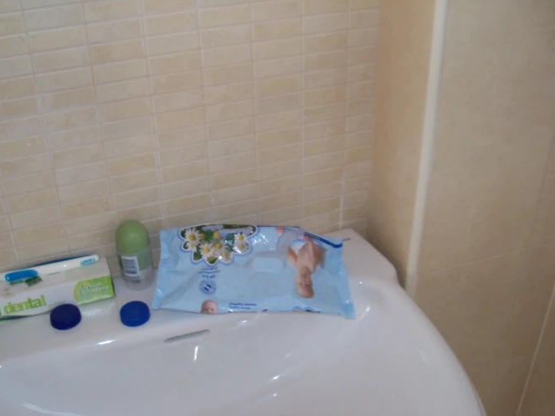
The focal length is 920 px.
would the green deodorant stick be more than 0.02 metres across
Yes

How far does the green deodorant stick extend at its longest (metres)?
0.083

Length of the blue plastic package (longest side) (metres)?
0.231

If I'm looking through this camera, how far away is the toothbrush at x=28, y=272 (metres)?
1.094

